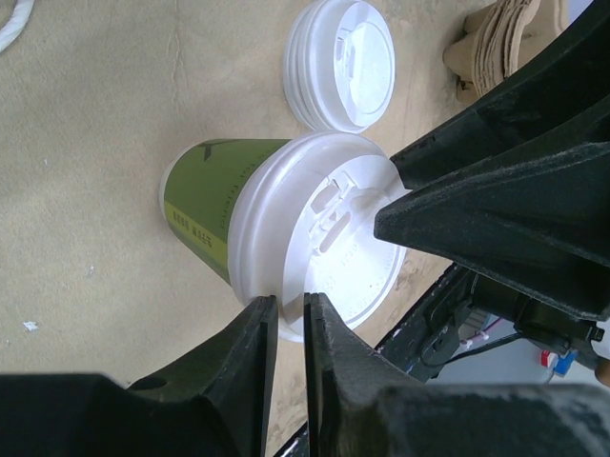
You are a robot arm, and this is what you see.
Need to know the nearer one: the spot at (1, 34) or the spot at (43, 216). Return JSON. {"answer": "spot at (1, 34)"}
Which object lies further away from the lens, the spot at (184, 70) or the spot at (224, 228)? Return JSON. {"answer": "spot at (184, 70)"}
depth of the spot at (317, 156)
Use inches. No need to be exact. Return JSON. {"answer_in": 6}
